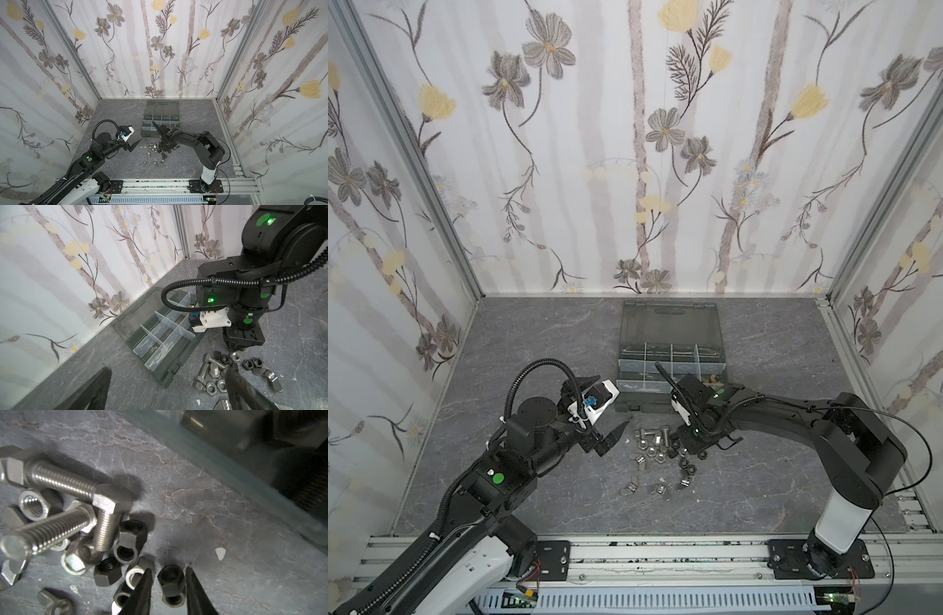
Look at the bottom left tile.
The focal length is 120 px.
how far r the fingers from the nut located at (171, 580)

around 0.6cm

